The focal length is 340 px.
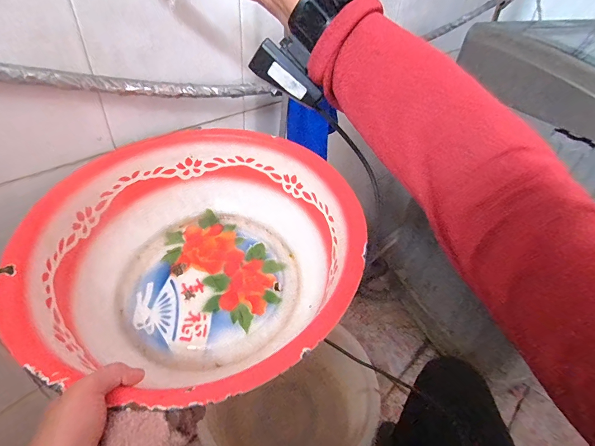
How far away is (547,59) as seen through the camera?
0.649 metres

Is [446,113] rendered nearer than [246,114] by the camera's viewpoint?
Yes

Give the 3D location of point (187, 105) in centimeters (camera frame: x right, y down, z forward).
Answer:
(-18.6, -19.7, 56.1)

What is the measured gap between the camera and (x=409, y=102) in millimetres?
241

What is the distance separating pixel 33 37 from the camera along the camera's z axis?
1.222ft

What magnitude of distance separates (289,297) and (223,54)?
39.8cm

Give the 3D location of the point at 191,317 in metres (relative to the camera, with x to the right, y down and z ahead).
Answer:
(-0.137, 0.122, 0.431)

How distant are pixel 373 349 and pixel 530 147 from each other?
107.3 cm

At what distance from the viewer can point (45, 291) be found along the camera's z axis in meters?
0.356

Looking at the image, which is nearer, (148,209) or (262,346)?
(262,346)

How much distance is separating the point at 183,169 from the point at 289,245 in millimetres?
208

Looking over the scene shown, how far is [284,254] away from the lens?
1.689 ft

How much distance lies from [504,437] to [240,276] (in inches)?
18.93

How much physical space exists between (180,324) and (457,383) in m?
0.480

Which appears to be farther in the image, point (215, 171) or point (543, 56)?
point (543, 56)

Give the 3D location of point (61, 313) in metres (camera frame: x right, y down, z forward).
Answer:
(-0.260, 0.099, 0.362)

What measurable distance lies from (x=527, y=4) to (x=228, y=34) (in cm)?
110.1

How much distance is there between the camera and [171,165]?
1.711ft

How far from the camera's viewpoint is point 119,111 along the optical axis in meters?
0.480

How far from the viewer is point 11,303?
1.007 ft

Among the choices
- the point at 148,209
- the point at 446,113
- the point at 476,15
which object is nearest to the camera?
the point at 446,113

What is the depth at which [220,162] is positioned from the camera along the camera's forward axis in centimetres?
53.8

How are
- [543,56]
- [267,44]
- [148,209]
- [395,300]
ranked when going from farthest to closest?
[395,300] > [543,56] > [148,209] > [267,44]
